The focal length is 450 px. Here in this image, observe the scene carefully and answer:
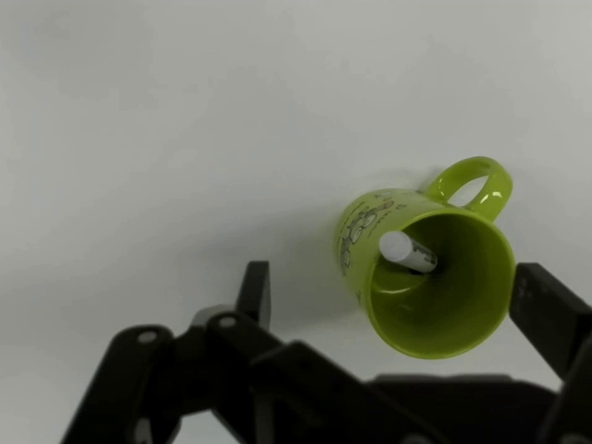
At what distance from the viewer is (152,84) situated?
296 millimetres

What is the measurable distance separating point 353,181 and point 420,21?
117mm

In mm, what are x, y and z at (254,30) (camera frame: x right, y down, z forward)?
(-27, -124, 295)

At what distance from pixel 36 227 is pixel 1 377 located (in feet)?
0.371

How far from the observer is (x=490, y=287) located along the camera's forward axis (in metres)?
0.257

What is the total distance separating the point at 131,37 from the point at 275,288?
192 millimetres

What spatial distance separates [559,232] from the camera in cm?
34.7

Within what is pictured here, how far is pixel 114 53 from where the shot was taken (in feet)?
0.950

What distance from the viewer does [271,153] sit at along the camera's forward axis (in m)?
0.312

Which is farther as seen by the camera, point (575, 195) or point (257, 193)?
point (575, 195)

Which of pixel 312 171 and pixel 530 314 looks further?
pixel 312 171

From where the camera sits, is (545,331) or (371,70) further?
(371,70)

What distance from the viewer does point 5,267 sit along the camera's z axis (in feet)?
1.018

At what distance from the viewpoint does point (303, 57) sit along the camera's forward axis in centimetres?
30.1

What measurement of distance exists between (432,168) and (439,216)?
45mm

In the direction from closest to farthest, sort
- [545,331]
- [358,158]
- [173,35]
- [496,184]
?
1. [545,331]
2. [496,184]
3. [173,35]
4. [358,158]

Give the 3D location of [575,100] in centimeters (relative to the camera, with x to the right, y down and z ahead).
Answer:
(20.5, -8.9, 32.6)

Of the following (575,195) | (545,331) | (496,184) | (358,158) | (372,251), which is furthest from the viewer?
(575,195)

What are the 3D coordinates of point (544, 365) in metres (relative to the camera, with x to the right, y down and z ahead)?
(0.207, 0.120, 0.370)

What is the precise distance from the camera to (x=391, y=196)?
0.284 metres

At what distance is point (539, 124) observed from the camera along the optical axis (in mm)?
327

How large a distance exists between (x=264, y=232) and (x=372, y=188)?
8.4 centimetres

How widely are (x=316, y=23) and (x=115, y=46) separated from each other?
0.129m
